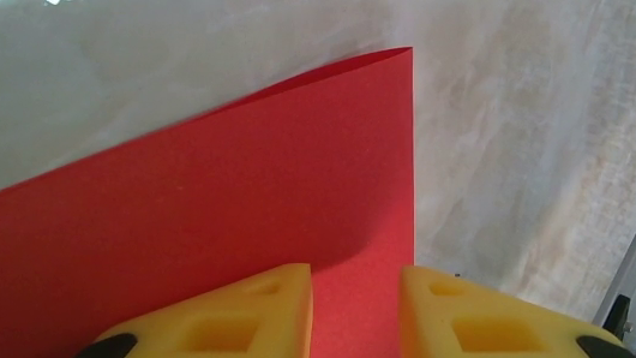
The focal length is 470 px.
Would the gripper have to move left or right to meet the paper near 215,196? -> Left.
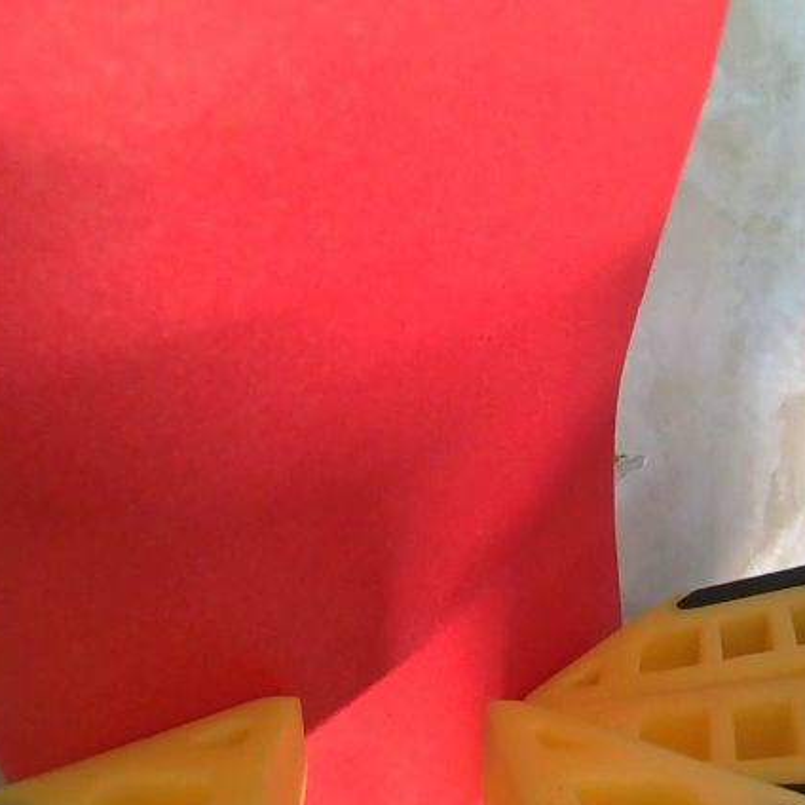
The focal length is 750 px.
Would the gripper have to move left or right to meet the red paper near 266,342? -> Left.
